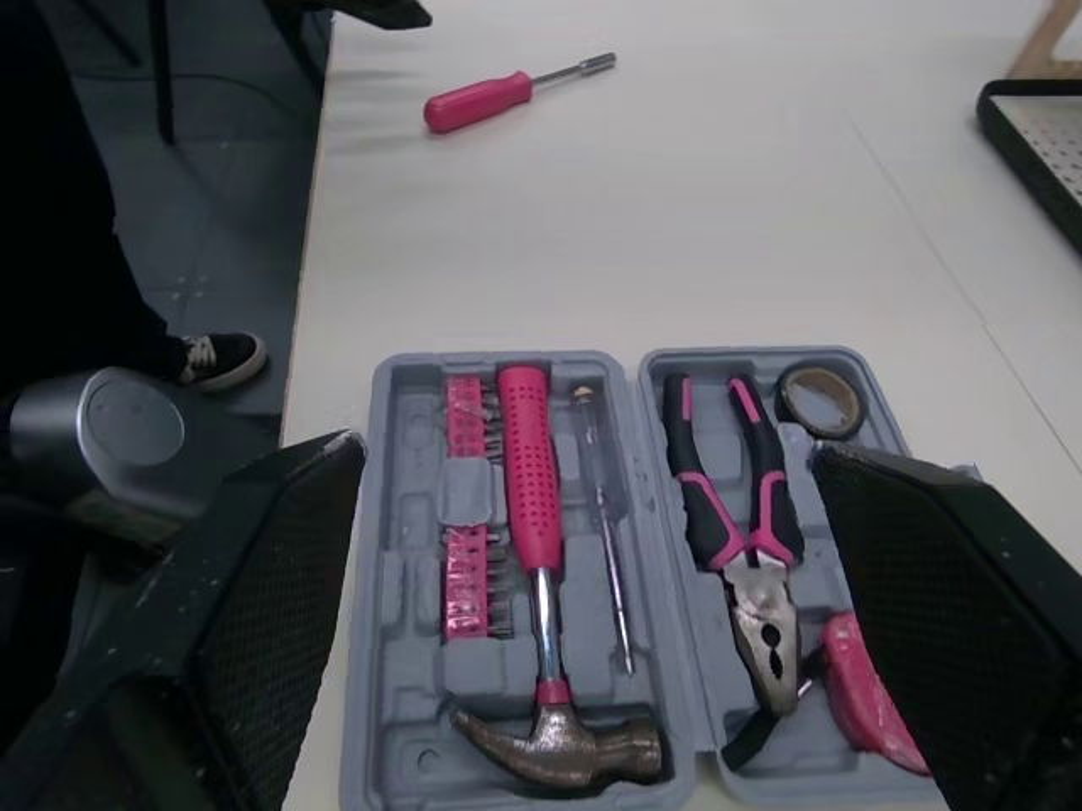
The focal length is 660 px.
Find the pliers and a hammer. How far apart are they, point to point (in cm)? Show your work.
Pliers: at (753, 561), depth ≈ 27.4 cm
Hammer: at (562, 756), depth ≈ 22.6 cm
Gap across the image ≈ 9.8 cm
Depth gap = 27.4 - 22.6 = 4.8 cm
Straight-line distance = sqrt(gap across the image^2 + depth gap^2) = sqrt(9.8^2 + 4.8^2) = 10.9 cm
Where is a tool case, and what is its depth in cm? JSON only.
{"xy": [408, 759], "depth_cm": 22.8}
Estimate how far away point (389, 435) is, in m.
0.30
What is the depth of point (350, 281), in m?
0.37
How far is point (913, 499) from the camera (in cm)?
7.5
